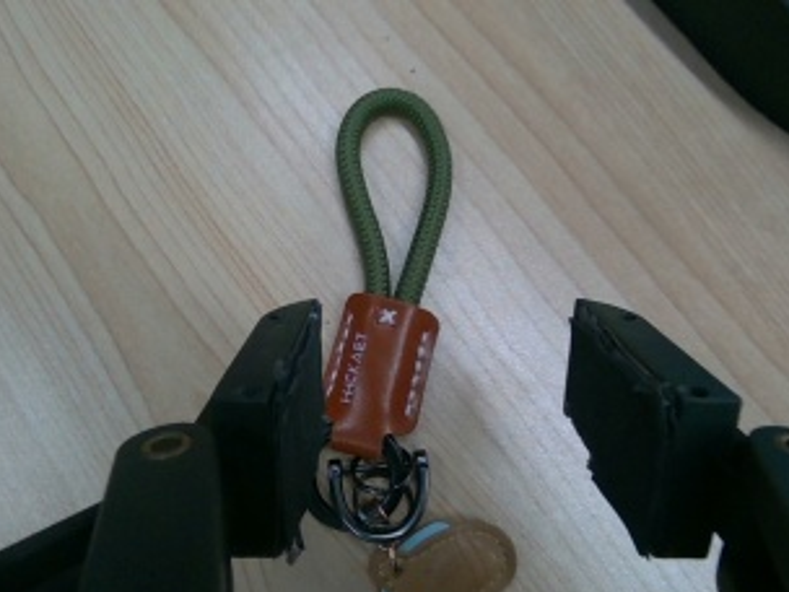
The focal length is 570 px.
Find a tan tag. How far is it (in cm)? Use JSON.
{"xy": [442, 577], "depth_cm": 13.8}
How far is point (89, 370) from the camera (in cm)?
15.0
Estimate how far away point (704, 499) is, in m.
0.07
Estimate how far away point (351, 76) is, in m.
0.17
